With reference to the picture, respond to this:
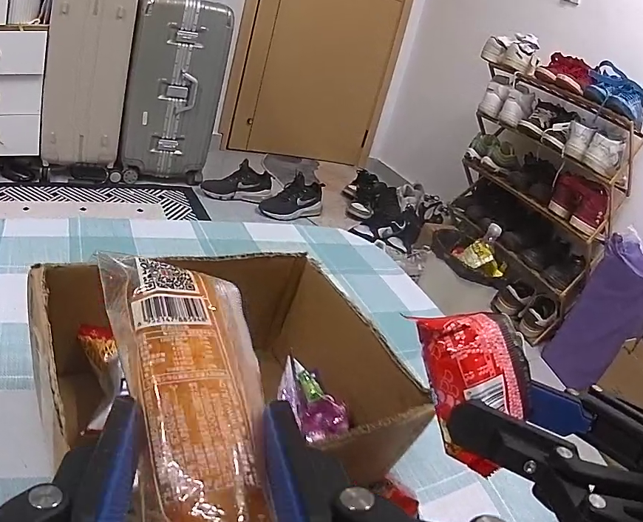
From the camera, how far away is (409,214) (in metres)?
2.50

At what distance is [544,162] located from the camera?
216.5cm

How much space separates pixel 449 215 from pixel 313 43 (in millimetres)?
1419

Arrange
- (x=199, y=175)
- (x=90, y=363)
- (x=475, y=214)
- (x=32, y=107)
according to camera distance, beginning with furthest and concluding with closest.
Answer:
(x=475, y=214), (x=199, y=175), (x=32, y=107), (x=90, y=363)

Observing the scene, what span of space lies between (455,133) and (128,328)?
10.137 feet

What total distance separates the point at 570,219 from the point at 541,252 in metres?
0.28

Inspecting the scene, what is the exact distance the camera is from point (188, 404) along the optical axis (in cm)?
11.8

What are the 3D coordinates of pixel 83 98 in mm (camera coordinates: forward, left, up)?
(1597, 927, 691)

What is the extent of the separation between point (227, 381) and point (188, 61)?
187.0 cm

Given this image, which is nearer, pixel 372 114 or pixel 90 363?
pixel 90 363

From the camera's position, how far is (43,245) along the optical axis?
1.675 feet

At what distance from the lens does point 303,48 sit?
2823 millimetres

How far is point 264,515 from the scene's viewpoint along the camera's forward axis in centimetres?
10.6

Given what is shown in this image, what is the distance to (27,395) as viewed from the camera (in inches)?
12.78

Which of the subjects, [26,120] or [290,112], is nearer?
[26,120]

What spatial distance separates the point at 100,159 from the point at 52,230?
1.41 meters

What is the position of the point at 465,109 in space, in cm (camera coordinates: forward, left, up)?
(283.2, -100.7, 99.3)

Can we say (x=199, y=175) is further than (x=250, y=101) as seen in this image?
No

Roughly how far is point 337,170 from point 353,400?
290.9cm

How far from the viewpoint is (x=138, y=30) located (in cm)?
155.3

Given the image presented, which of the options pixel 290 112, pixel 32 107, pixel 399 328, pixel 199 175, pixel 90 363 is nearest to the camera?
pixel 90 363

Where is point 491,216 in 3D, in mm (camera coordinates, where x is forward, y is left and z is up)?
(2424, -961, 252)

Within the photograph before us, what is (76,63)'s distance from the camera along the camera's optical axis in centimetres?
150.2
